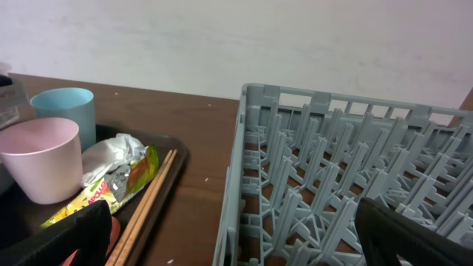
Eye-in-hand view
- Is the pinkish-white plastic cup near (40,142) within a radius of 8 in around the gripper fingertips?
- no
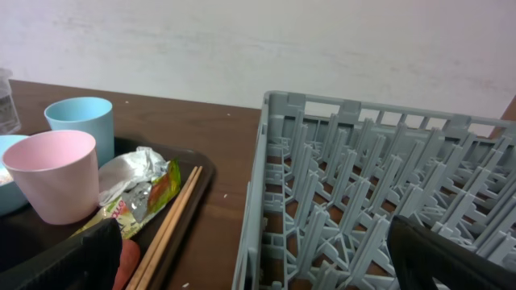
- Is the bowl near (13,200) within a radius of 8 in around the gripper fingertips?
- no
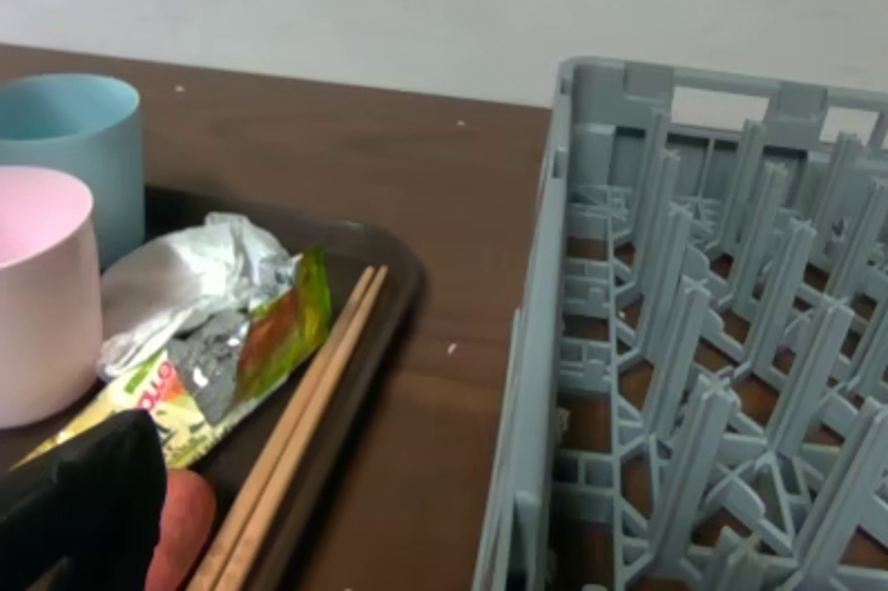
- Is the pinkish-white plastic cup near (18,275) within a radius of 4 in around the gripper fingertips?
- no
